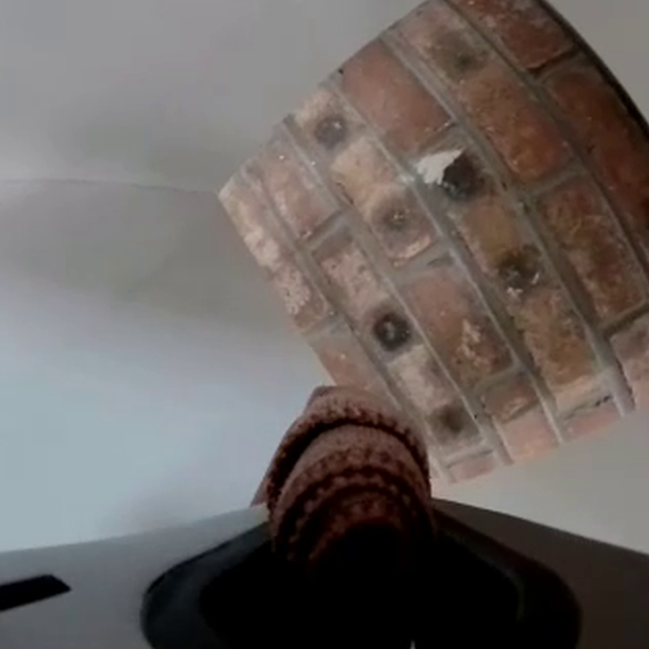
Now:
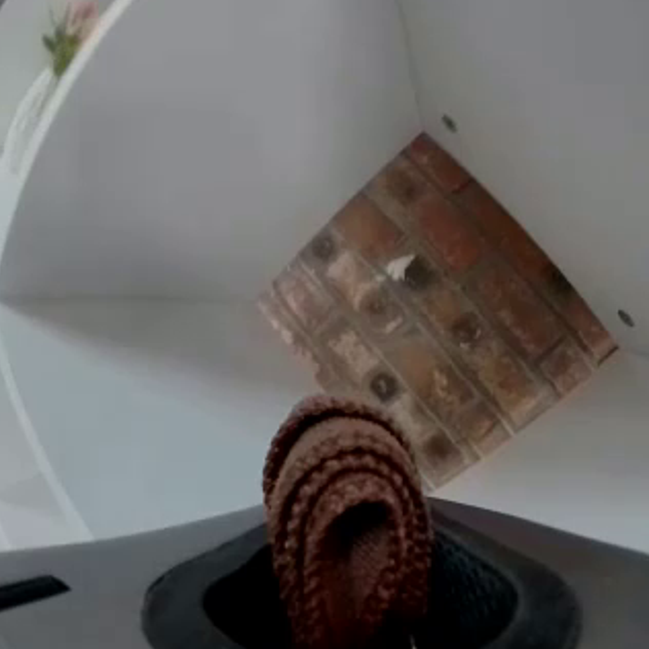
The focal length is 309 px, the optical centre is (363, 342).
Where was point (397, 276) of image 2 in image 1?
[431, 178]
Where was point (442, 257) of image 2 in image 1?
[502, 159]
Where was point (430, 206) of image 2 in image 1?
[493, 84]
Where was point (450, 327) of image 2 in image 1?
[498, 262]
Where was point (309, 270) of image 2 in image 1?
[307, 160]
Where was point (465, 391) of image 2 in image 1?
[501, 354]
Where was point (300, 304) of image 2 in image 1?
[292, 207]
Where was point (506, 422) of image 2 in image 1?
[547, 405]
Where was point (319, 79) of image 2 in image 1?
out of view
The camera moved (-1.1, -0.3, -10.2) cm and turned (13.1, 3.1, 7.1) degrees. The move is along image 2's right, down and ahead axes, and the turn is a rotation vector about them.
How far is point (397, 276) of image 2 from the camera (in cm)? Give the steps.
Match in image 1: (431, 178)
Lens distortion: too large to triangulate
Depth by eye ~ 35.2 cm
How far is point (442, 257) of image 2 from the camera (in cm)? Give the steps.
Match in image 1: (502, 159)
Lens distortion: too large to triangulate
Depth by eye ~ 33.6 cm
